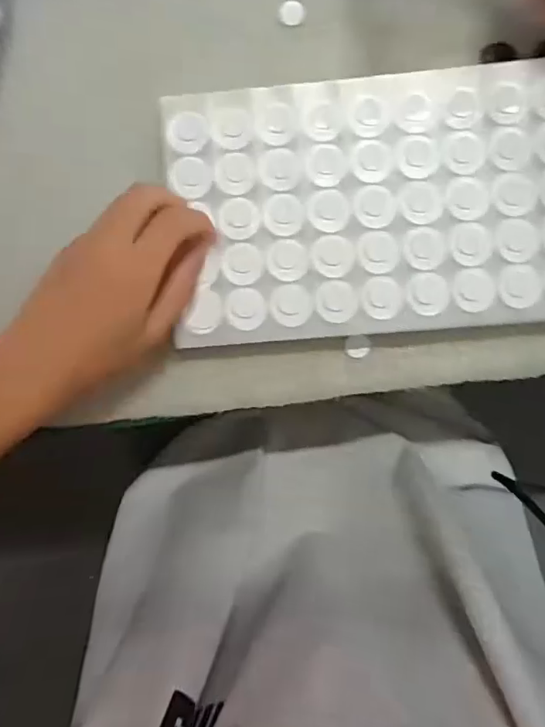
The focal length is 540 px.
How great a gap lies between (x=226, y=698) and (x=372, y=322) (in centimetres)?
21.3

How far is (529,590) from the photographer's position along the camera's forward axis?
0.421 meters

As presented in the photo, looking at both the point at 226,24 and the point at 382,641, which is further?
the point at 226,24

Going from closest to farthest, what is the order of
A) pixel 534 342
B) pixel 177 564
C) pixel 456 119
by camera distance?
pixel 456 119 < pixel 534 342 < pixel 177 564

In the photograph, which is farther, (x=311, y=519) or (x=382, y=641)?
(x=311, y=519)

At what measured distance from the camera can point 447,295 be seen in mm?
333

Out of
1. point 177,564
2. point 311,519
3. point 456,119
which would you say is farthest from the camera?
point 311,519

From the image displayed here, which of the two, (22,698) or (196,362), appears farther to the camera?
(22,698)

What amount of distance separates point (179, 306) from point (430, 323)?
159 millimetres

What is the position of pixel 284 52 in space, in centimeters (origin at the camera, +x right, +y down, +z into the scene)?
(0.9, -22.6, 36.4)

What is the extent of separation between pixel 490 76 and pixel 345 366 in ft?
0.689

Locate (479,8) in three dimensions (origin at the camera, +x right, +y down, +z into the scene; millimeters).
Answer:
(132, -226, 311)

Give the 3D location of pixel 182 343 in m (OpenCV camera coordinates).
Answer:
(-0.057, -0.015, 0.349)

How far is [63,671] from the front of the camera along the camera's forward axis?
449mm

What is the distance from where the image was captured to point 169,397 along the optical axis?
37.3cm

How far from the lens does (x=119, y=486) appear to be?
51.3 centimetres

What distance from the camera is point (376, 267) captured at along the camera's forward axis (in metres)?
0.333

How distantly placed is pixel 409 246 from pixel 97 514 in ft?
1.163

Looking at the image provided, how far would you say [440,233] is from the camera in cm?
32.8

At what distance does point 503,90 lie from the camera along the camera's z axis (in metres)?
0.312

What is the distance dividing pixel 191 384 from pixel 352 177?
17.4cm

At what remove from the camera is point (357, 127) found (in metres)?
0.321

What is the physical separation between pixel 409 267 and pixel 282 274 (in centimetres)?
8.1
